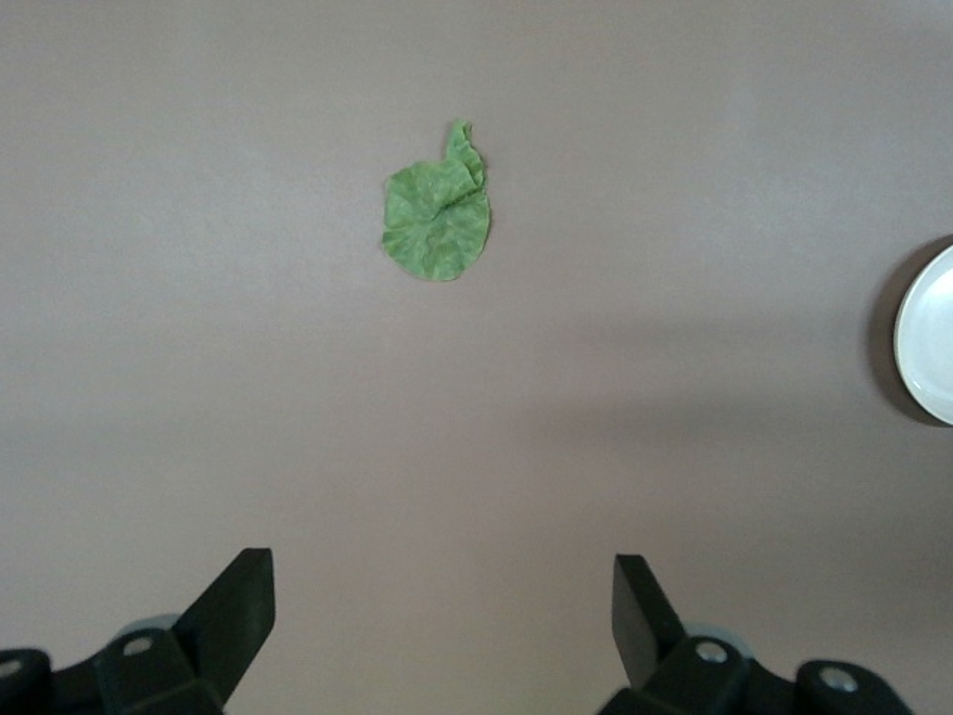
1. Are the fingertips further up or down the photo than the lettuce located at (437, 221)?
down
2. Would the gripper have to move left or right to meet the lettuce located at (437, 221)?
left
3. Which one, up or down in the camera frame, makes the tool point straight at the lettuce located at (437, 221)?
up
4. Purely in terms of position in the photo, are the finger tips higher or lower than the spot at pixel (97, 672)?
higher
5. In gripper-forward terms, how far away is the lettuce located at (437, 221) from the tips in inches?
approx. 16.2in
